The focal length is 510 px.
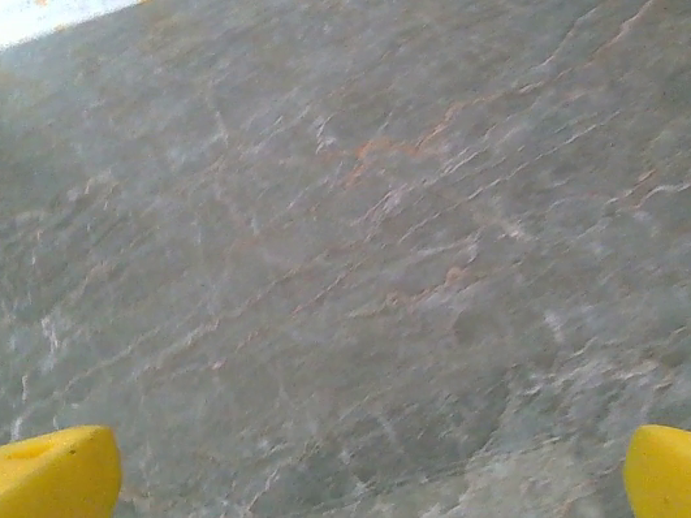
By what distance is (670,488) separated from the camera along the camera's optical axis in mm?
79

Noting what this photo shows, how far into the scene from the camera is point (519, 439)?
0.142 meters

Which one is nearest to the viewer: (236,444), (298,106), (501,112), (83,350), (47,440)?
(47,440)

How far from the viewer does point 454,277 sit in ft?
0.592

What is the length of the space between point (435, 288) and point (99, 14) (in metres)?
0.379

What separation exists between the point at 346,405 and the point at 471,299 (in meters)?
0.055

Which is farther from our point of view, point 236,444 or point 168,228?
point 168,228

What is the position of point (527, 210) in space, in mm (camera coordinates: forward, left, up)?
(191, -70, 19)

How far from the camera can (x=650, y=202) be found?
180 millimetres

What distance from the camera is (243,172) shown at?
0.244 meters

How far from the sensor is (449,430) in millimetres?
149

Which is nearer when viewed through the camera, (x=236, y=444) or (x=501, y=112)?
(x=236, y=444)

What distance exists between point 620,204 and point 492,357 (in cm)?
7.8

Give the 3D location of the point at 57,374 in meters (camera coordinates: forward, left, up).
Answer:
(0.197, 0.109, -0.044)

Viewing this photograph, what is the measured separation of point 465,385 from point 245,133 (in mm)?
174

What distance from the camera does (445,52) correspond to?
267mm

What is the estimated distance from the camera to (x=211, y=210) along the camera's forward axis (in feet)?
0.765

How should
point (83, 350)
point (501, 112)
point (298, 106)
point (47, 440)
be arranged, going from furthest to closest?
point (298, 106) → point (501, 112) → point (83, 350) → point (47, 440)

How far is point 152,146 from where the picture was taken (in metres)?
0.276

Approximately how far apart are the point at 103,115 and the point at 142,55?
63 millimetres

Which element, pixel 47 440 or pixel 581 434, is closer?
pixel 47 440

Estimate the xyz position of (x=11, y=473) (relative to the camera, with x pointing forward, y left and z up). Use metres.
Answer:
(0.074, 0.047, -0.030)

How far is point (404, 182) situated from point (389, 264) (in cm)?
4.3
